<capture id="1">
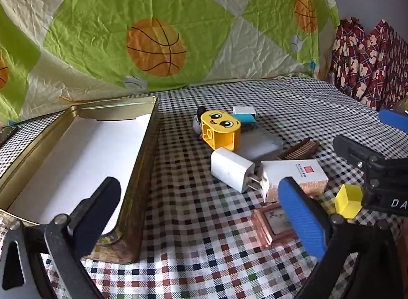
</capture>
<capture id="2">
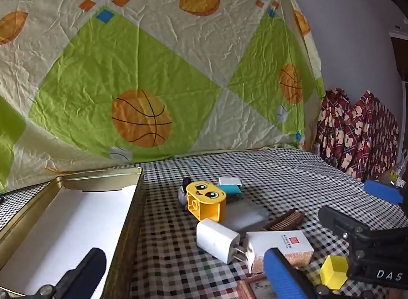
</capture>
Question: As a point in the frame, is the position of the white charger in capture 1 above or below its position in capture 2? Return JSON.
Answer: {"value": "above"}

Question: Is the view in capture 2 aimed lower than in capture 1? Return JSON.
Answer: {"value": "no"}

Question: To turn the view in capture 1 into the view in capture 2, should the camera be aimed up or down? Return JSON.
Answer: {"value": "up"}

